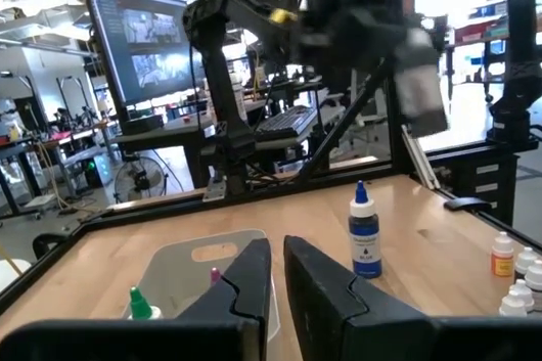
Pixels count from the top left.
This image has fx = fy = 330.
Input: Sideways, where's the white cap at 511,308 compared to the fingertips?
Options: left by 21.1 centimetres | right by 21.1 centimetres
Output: right by 21.1 centimetres
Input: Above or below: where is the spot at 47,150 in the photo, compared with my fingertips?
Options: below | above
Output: above
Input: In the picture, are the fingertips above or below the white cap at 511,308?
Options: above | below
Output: above
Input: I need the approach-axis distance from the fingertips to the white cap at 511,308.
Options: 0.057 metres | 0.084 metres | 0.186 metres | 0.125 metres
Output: 0.125 metres
